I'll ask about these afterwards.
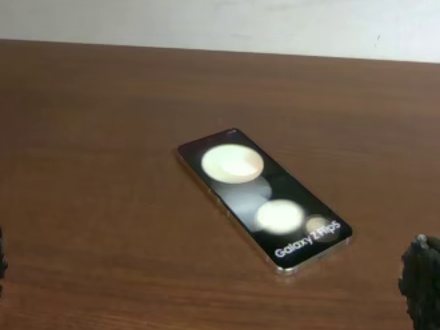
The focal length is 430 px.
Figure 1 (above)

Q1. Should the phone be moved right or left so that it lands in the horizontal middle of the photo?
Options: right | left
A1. left

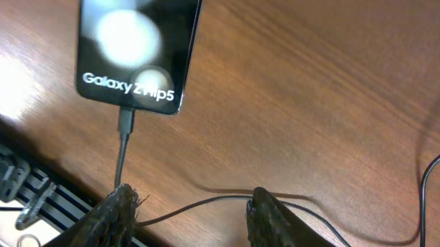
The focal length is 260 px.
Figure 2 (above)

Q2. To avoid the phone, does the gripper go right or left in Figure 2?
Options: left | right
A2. right

